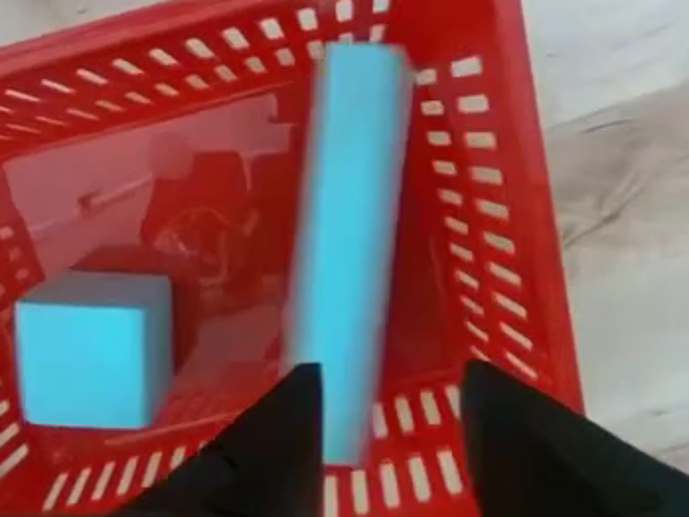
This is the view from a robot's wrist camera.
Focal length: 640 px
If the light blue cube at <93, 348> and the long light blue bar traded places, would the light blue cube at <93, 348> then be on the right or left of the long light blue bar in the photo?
right

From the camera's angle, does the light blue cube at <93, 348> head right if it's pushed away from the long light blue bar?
no

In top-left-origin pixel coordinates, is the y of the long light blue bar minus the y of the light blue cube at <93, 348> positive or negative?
negative

